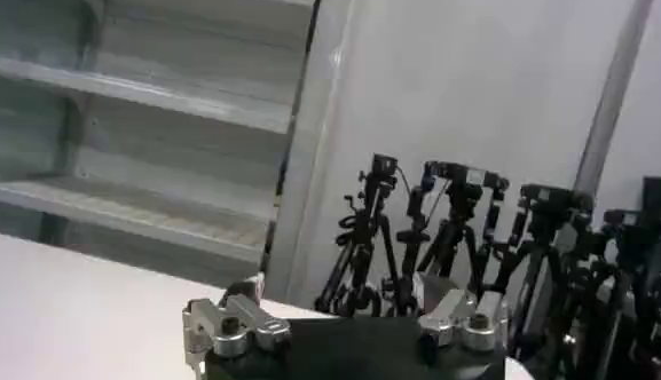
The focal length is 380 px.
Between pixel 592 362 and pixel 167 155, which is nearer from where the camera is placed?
pixel 592 362

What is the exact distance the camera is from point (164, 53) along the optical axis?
1.429 meters

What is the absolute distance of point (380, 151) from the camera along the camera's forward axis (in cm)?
153.4

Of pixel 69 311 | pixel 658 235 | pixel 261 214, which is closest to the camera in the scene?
pixel 69 311

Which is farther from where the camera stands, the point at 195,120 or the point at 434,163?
the point at 195,120

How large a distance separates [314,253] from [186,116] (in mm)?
714

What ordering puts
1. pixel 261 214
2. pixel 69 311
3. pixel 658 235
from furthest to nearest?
pixel 261 214 > pixel 658 235 > pixel 69 311

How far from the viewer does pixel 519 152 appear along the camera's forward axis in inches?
59.51

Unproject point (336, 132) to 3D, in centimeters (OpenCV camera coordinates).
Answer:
(2.3, -22.9, 153.0)

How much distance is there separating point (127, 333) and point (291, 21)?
1049mm

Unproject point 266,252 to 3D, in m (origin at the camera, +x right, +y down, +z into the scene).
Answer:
(-0.156, 0.152, 0.919)

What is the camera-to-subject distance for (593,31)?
1.449 meters

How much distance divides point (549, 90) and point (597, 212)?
52.0 centimetres

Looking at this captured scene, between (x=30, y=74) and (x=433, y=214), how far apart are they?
134.2cm

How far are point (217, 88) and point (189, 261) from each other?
64.8 cm

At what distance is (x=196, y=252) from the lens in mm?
1392

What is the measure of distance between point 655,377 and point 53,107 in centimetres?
205.0

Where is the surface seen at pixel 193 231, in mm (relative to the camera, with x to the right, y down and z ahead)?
(-388, 119, 1067)

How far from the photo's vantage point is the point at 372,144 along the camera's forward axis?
1.532 meters

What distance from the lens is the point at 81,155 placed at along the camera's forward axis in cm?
144.9

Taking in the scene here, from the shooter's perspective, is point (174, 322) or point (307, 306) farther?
point (307, 306)

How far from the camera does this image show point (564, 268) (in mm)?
1059

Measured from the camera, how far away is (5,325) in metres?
0.386
